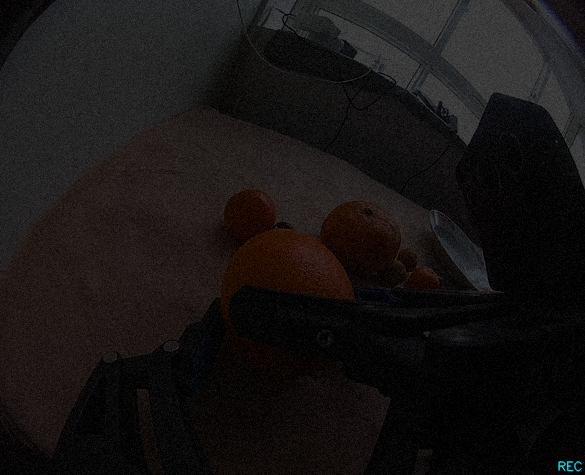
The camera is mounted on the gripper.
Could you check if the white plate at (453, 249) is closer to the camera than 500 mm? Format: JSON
{"value": true}

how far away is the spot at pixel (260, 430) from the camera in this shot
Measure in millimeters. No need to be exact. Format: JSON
{"value_mm": 88}

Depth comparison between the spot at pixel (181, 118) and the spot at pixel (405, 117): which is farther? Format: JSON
{"value": "spot at pixel (405, 117)"}

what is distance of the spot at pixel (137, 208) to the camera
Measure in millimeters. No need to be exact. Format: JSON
{"value_mm": 147}

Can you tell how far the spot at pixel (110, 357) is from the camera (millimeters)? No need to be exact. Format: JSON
{"value_mm": 57}

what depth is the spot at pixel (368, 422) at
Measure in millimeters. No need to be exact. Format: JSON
{"value_mm": 106}

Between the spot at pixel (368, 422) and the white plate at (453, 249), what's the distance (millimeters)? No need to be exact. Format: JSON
{"value_mm": 364}

